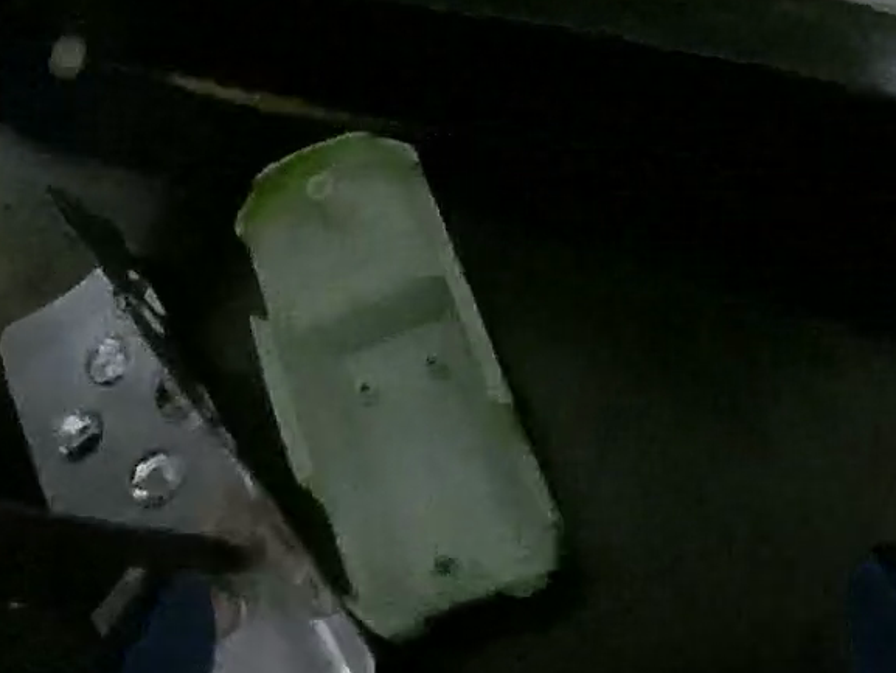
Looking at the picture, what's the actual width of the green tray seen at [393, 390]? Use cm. 3.6
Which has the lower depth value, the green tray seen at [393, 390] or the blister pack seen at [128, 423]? green tray
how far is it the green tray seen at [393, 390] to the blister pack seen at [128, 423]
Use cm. 6.6
